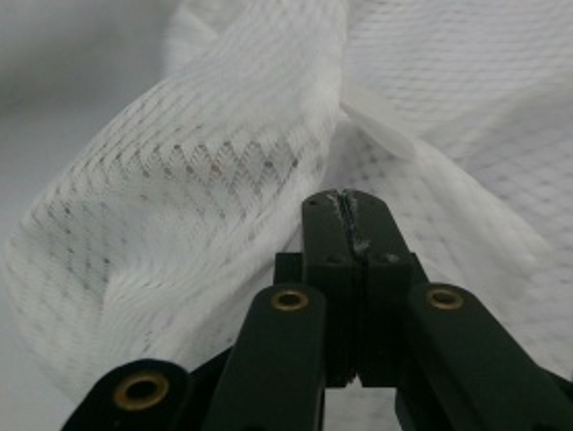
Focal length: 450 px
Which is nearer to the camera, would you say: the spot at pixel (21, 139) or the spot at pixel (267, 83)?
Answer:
the spot at pixel (267, 83)
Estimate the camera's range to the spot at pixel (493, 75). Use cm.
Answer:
About 19.2 centimeters from the camera.
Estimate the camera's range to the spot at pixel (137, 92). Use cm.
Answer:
That's 26.3 centimeters.
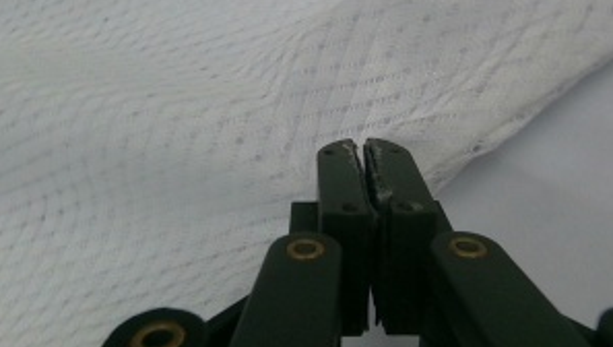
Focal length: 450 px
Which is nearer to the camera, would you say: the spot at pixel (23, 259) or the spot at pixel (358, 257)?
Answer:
the spot at pixel (358, 257)
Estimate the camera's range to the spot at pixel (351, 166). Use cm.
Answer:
About 9.6 centimeters from the camera.
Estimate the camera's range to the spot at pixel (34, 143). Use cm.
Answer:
That's 16.8 centimeters.
